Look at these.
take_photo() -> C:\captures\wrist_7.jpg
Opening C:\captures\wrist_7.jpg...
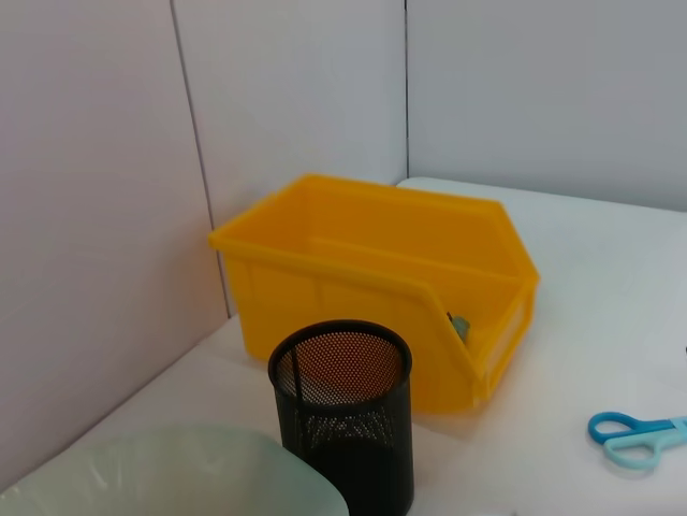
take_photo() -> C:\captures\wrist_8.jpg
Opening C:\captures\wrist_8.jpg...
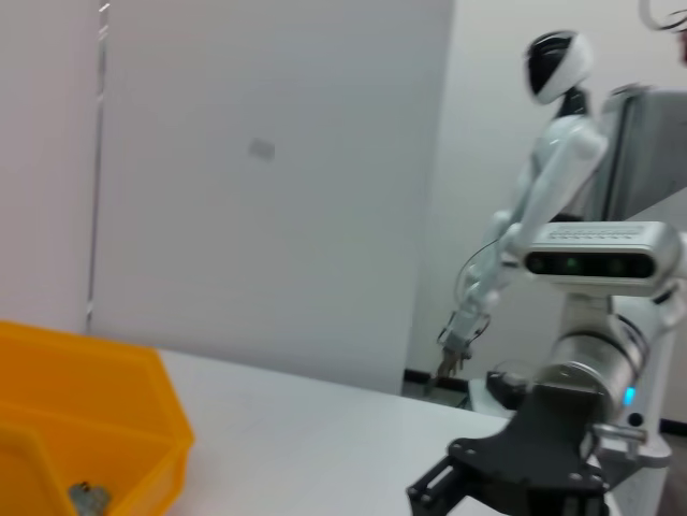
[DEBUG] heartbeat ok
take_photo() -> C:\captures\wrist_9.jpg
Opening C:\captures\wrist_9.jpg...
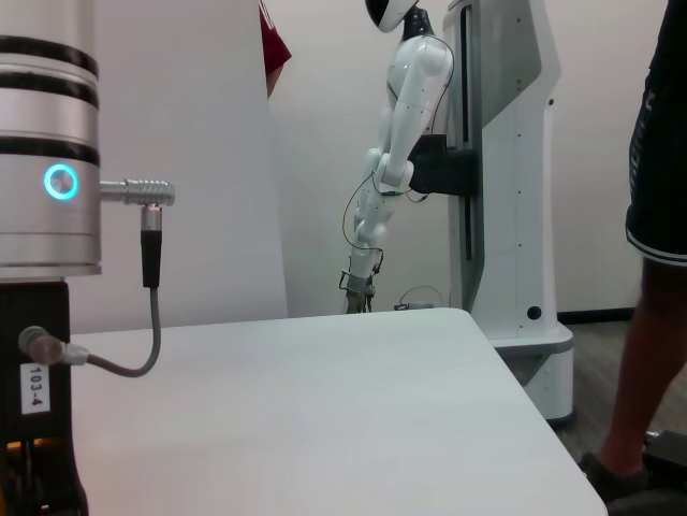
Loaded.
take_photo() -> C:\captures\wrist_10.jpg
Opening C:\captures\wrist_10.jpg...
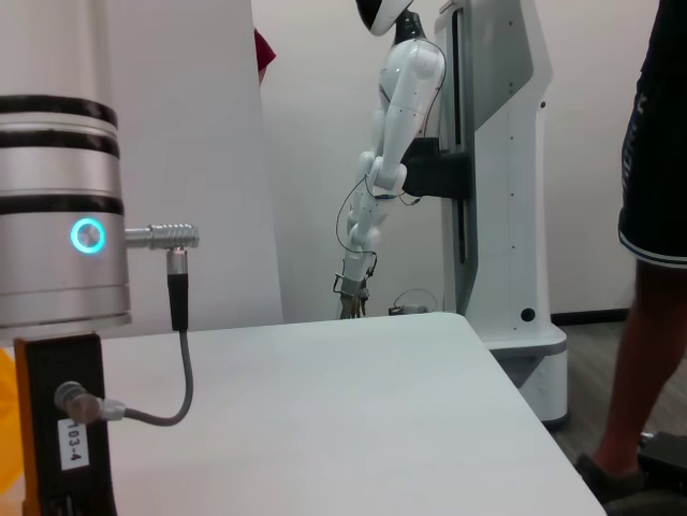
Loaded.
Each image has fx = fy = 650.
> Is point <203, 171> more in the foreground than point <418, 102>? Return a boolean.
True
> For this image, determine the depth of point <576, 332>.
2916 mm.
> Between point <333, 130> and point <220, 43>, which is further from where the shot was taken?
Point <333, 130>.
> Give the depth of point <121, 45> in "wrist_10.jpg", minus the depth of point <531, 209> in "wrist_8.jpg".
-1103 mm.
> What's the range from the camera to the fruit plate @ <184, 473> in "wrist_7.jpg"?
395 mm.
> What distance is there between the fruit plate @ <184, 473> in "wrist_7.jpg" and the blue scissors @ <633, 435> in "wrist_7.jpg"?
290 mm.
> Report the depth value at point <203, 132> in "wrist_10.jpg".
737 mm.
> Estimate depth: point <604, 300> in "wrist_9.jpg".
2964 mm.
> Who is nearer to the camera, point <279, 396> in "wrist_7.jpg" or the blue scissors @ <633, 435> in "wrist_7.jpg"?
Point <279, 396> in "wrist_7.jpg".
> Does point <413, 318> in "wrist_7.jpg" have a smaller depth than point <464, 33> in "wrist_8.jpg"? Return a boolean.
True
